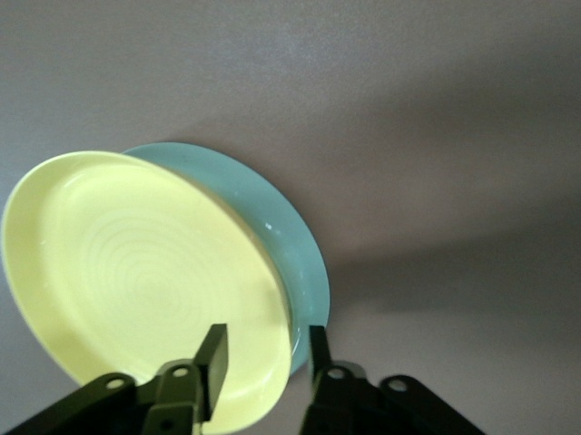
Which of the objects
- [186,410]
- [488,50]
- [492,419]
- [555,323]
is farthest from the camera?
[492,419]

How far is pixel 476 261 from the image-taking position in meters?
0.169

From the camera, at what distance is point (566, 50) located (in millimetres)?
132

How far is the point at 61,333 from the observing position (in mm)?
233

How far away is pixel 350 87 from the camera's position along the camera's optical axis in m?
0.157

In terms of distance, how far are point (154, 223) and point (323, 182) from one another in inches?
3.78

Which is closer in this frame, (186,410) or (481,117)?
(186,410)

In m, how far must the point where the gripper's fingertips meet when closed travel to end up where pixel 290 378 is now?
0.068

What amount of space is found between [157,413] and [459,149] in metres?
0.150

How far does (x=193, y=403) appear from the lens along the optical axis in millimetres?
99

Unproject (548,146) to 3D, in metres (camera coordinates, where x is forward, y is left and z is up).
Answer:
(0.144, -0.106, 0.030)

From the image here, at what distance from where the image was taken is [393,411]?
3.98 inches

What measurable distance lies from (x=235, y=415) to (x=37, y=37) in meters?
0.241

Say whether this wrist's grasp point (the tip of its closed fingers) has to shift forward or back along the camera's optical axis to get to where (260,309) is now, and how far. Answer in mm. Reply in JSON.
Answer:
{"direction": "forward", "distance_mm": 29}

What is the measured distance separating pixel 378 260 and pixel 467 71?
96 millimetres

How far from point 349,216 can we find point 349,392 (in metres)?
0.091

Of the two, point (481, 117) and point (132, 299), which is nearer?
point (481, 117)

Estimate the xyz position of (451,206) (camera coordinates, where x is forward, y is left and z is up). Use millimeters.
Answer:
(163, -74, 6)

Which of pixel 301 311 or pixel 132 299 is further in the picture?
pixel 132 299

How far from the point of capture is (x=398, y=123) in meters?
0.157

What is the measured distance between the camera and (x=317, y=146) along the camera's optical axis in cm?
17.1

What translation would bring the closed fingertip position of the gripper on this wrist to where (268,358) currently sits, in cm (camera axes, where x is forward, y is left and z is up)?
(3.7, 0.3, -2.0)

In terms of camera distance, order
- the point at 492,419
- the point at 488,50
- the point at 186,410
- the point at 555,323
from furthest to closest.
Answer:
the point at 492,419
the point at 555,323
the point at 488,50
the point at 186,410

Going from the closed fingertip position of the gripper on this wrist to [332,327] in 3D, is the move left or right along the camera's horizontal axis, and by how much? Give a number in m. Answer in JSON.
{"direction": "right", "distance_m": 0.034}

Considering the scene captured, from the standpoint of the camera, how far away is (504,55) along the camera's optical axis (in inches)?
5.41

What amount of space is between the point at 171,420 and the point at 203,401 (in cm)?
3.5

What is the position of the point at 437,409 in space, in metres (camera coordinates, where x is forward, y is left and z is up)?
(0.097, -0.040, -0.053)
